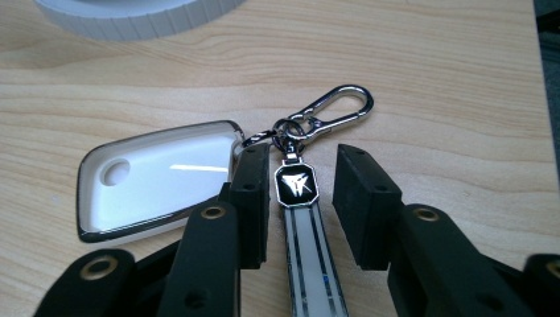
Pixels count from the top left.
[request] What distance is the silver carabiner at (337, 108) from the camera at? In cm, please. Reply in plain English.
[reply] Looks like 13.9 cm.
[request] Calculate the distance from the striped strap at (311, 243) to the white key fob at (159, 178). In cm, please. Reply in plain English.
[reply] About 7.4 cm, straight-line.
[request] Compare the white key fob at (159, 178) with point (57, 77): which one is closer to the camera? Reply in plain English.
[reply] The closer one is the white key fob at (159, 178).
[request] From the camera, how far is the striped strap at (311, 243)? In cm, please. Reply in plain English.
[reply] The depth is 8.2 cm.
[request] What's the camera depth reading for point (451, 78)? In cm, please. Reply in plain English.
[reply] Estimated at 14.5 cm.
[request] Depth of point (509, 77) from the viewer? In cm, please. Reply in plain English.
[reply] Approximately 14.4 cm.
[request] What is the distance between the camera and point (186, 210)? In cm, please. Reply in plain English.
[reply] Point (186, 210) sits about 11.6 cm away.
